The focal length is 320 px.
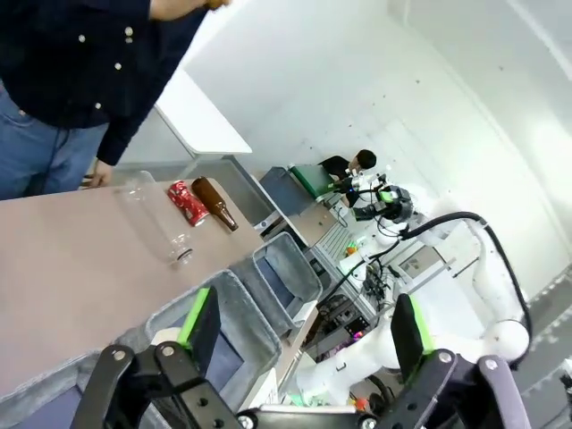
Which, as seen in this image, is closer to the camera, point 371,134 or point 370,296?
point 370,296

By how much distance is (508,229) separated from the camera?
2990 millimetres

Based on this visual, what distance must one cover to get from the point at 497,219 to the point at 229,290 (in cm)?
337.5

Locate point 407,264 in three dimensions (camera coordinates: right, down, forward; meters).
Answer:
(1.075, 0.394, 2.702)

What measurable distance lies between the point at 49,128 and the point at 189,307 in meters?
0.49

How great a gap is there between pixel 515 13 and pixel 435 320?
216.8 cm

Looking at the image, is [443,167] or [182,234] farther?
[443,167]

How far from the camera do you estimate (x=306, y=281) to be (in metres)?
1.01

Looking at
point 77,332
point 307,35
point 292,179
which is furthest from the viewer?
point 307,35

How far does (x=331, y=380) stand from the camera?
0.88 meters

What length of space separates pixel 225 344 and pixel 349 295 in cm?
139.8

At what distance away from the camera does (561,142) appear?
2.00 metres

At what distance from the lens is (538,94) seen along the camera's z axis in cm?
190.2

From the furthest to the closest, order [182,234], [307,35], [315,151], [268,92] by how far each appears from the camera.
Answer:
[315,151] > [268,92] > [307,35] > [182,234]

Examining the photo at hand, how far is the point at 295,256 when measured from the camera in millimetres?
1006

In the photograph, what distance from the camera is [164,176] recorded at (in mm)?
2510

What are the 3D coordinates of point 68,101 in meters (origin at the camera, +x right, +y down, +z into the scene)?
(-0.416, -0.225, 0.494)

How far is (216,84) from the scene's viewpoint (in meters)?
2.27

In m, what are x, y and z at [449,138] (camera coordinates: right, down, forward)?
(1.693, -0.832, 3.005)

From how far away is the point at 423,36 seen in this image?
2.73 meters

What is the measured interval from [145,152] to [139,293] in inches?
78.28

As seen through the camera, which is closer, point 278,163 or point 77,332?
point 77,332

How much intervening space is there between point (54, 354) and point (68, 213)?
0.29 metres
